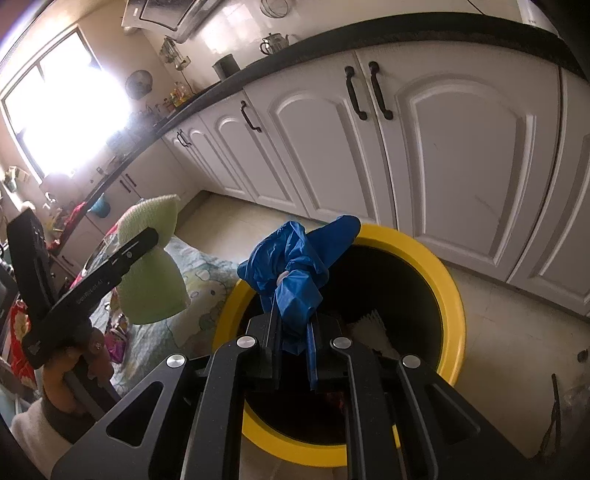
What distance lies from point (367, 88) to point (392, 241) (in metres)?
0.34

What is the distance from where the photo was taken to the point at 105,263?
0.391 ft

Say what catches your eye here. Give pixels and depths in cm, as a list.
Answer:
- blue plastic glove (295, 265): 10.8 cm

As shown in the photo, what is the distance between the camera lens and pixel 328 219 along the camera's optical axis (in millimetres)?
874

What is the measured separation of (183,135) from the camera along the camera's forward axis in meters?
1.13

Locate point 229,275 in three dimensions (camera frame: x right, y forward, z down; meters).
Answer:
(-0.087, 0.296, 0.044)

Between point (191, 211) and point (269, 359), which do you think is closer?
point (269, 359)

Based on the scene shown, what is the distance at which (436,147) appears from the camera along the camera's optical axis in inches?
14.12

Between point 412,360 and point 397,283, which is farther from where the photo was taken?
point 397,283

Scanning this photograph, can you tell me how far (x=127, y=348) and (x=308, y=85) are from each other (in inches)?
24.17

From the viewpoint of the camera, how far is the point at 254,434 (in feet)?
0.50

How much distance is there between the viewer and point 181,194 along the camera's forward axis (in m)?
1.65

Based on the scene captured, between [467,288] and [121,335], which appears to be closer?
[121,335]

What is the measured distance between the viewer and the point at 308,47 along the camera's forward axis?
1.093ft

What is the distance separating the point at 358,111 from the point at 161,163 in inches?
62.23

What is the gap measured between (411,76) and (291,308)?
423 mm

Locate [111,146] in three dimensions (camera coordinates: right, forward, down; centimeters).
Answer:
(-167.9, 143.7, -88.2)

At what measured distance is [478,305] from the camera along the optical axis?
0.50m
